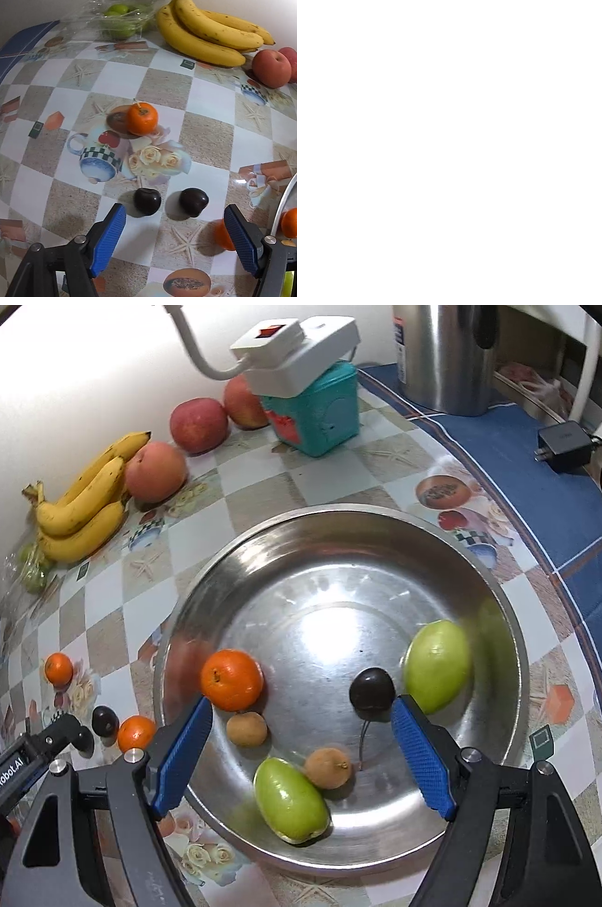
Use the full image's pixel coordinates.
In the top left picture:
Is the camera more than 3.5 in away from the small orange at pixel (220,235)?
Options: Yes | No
Yes

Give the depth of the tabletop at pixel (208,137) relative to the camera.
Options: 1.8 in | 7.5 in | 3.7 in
7.5 in

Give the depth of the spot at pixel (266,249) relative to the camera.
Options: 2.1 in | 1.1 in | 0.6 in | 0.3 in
2.1 in

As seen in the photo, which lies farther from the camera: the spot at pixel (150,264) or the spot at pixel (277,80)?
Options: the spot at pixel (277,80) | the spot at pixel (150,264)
the spot at pixel (277,80)

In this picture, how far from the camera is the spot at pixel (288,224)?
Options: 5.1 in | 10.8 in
5.1 in

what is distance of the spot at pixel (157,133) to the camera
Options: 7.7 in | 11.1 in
7.7 in

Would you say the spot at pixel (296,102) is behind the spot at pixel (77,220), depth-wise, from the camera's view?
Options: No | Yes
Yes

